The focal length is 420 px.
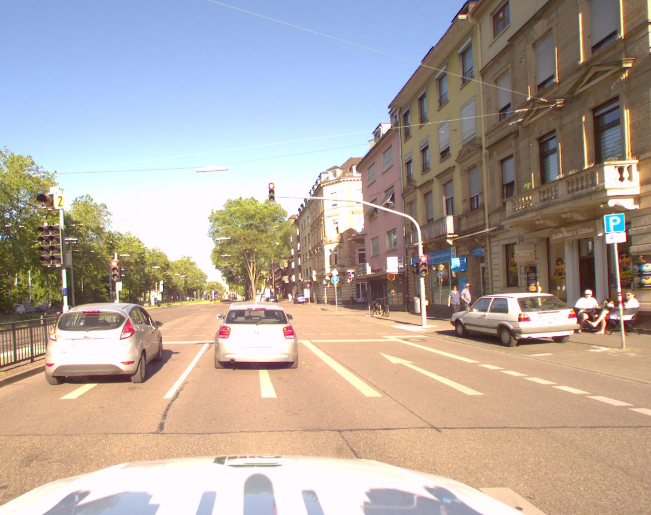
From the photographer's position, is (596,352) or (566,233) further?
(566,233)

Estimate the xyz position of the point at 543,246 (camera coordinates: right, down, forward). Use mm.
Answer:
(7927, -283, 17894)

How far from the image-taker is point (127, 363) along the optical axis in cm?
643

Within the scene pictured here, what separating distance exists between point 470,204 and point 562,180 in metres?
7.58

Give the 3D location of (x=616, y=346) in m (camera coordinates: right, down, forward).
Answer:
(6.90, 2.23, 11.70)

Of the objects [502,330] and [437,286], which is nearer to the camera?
[502,330]

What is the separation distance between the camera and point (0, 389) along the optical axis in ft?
19.5

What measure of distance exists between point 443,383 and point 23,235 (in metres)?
45.5

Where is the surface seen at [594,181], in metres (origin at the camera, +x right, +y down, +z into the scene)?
(7.67, -2.10, 14.46)

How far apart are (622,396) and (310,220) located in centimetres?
6212

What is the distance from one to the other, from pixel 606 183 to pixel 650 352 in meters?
5.25

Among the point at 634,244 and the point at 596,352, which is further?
the point at 634,244

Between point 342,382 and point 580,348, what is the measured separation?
7.28 metres

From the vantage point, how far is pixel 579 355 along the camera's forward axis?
1090 centimetres

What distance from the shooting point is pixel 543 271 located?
58.5ft

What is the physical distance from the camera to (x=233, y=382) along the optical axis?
23.2ft

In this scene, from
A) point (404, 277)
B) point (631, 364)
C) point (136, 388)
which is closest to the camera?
point (136, 388)

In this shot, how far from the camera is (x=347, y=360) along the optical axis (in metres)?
9.88

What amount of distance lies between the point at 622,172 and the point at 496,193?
6.44 metres

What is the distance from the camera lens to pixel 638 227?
14002mm

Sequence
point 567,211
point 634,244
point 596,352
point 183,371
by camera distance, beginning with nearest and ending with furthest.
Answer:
point 183,371 → point 596,352 → point 634,244 → point 567,211

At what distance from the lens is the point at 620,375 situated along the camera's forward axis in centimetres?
866

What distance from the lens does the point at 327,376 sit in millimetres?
7968
